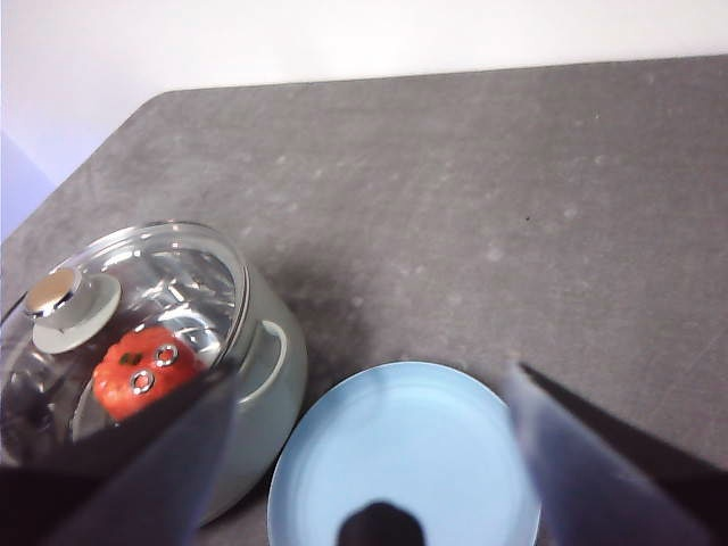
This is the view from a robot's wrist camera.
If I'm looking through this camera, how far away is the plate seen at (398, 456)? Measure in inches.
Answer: approximately 16.0 in
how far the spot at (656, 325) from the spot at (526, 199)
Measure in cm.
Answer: approximately 18.9 cm
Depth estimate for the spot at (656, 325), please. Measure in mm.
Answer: approximately 414 mm
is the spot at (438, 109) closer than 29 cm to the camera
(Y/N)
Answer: N
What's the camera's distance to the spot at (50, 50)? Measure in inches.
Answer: approximately 40.2 in
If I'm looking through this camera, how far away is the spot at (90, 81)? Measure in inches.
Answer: approximately 41.6 in
